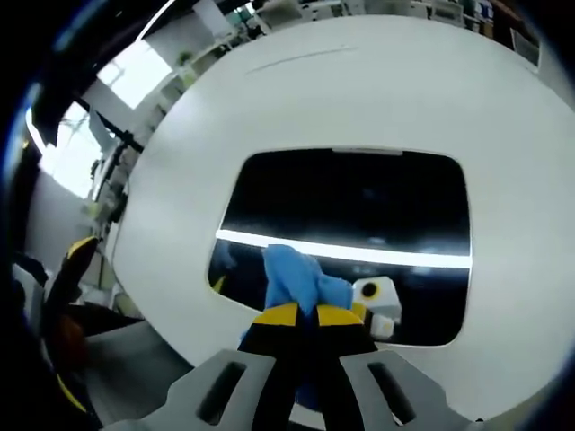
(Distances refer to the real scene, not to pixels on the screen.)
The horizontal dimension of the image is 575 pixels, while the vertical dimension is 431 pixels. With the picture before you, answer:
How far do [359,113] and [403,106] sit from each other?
0.06m

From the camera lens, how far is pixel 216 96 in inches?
14.64

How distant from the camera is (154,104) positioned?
2.93 metres

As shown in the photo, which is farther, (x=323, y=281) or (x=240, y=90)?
(x=240, y=90)

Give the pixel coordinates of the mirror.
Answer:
(359, 215)

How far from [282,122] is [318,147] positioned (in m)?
0.08

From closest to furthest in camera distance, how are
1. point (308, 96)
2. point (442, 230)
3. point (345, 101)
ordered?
point (442, 230) → point (345, 101) → point (308, 96)

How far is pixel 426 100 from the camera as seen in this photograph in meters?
0.16

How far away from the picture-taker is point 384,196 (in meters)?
0.14

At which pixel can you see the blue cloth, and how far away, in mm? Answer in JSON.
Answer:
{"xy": [299, 281], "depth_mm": 109}

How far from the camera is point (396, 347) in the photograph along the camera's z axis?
96 mm

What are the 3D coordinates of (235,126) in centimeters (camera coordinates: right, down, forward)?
(-9.9, -14.9, 26.3)

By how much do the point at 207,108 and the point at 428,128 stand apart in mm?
451

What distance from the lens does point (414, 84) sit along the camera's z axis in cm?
17.5

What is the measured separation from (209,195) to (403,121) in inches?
9.61

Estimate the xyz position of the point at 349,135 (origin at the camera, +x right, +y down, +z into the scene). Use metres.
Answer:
(0.052, -0.088, 0.177)

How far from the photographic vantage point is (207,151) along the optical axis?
0.875ft

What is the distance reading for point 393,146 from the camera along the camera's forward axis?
0.15m

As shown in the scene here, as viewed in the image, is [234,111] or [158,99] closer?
[234,111]
